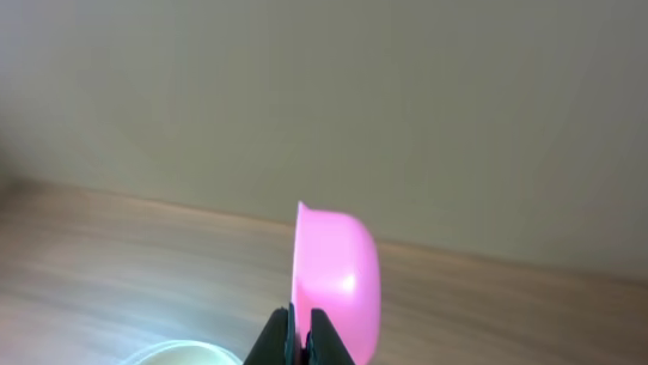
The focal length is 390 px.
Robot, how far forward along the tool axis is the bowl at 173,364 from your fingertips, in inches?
Roughly 8.7 in
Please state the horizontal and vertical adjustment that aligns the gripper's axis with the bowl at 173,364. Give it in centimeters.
13.7 cm left, 27.4 cm down
